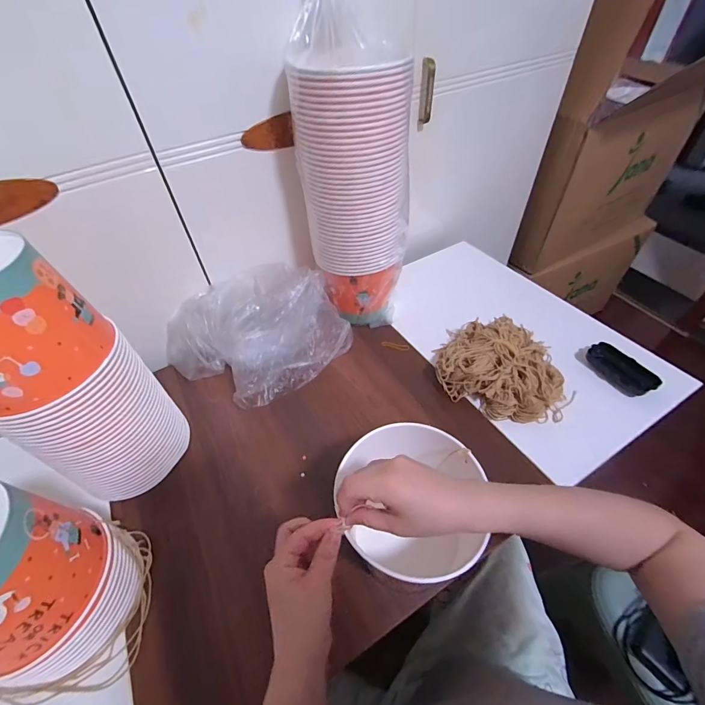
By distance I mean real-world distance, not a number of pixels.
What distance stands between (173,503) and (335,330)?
37.3cm

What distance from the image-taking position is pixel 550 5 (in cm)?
79.6

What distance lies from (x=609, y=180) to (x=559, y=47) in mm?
434

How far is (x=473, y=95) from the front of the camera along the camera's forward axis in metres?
1.043

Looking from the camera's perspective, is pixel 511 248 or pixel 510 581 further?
pixel 511 248

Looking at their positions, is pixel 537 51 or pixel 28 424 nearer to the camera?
pixel 28 424

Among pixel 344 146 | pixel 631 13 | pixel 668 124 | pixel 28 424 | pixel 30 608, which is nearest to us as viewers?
pixel 30 608

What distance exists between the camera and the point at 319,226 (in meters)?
0.604

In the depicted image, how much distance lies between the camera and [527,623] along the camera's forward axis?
0.537 metres

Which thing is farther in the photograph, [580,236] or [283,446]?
[580,236]

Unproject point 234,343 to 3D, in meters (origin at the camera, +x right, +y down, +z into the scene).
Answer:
(-0.200, -0.016, 0.618)

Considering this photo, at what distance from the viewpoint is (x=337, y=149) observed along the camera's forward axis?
518 millimetres

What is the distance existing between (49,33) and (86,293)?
0.521 m

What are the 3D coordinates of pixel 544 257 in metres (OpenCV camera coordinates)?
(0.709, -0.353, 1.346)

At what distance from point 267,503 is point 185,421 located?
20.4 cm

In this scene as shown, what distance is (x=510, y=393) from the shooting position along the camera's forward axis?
0.579m

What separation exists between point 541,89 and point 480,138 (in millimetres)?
217

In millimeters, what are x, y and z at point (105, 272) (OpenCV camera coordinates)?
(-408, -133, 600)

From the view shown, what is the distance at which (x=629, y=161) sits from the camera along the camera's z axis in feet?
3.450

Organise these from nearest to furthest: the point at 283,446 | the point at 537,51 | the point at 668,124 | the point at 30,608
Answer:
the point at 30,608 < the point at 283,446 < the point at 537,51 < the point at 668,124

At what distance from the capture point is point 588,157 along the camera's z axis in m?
1.056

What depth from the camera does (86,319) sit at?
409 millimetres

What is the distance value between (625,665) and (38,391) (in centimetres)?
95.1
